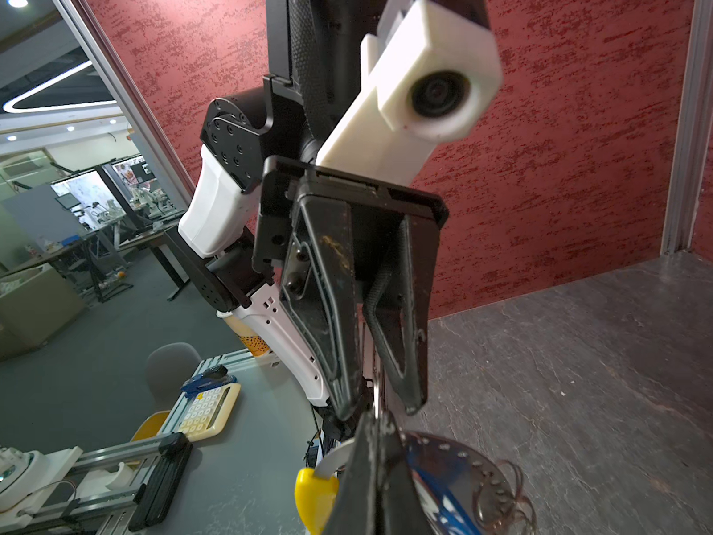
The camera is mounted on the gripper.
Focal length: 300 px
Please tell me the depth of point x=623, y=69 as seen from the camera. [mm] Somewhere near 524 mm.
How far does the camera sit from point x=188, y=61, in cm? Point x=188, y=61 sits about 56.7 cm away.
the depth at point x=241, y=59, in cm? It's 56.0 cm away.
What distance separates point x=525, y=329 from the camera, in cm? Close to 62.9 cm.
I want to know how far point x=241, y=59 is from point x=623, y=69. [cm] ~71.2 cm
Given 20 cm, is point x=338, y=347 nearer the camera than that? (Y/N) Y
